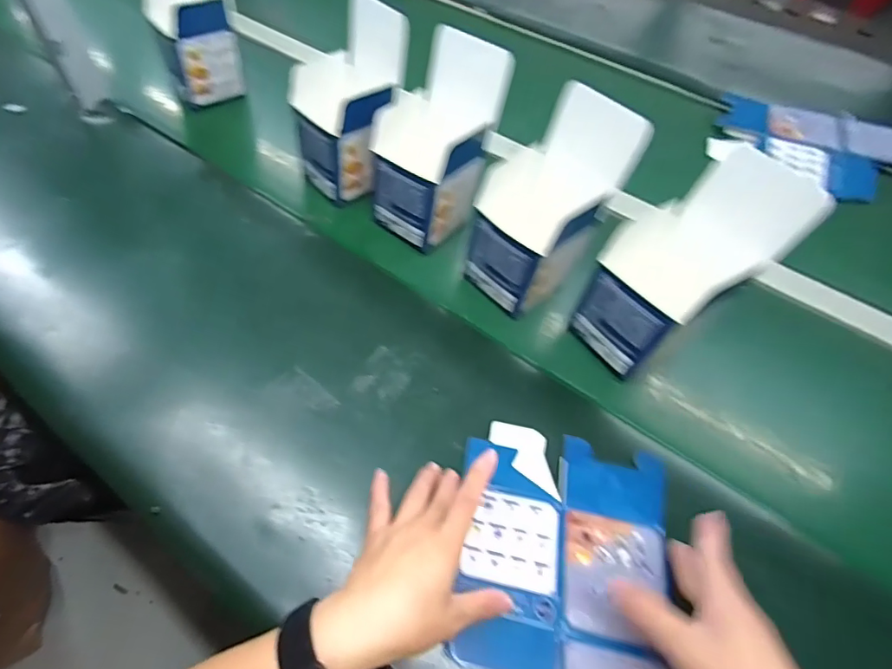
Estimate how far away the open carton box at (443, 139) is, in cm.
50.1
